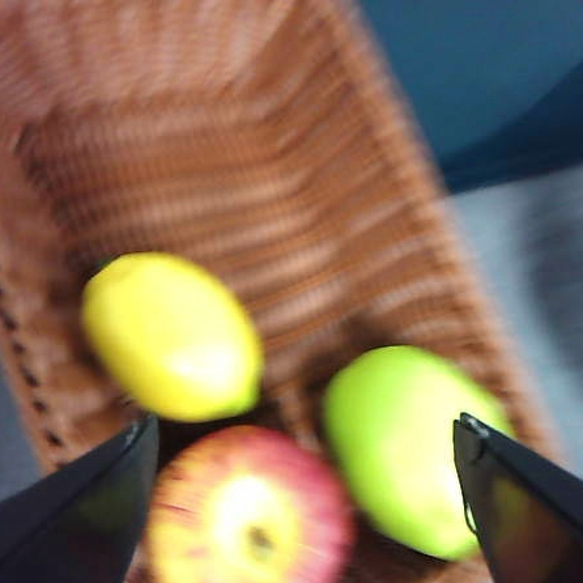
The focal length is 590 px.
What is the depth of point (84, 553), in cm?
9.5
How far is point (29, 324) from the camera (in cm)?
21.2
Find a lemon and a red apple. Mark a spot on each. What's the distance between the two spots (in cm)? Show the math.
Lemon: pixel (171, 336), depth ~ 22.9 cm
Red apple: pixel (250, 524), depth ~ 20.7 cm
Gap in the image plane ~ 7.2 cm
Depth gap = 22.9 - 20.7 = 2.2 cm
Total distance = sqrt(gap in the image plane**2 + depth gap**2) = sqrt(7.2**2 + 2.2**2) = 7.5 cm
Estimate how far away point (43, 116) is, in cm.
28.6
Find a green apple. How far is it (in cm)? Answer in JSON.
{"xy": [401, 443], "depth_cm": 23.1}
